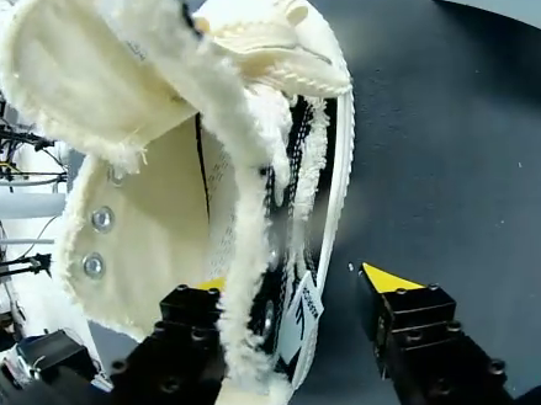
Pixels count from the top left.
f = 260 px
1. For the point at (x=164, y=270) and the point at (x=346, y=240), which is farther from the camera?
The point at (x=346, y=240).
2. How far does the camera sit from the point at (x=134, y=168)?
8.3 cm.
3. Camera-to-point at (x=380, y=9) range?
12.7 cm.
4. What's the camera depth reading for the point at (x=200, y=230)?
14.4 cm.
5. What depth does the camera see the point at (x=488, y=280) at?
11.9 cm.
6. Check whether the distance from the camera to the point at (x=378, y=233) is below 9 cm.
No.
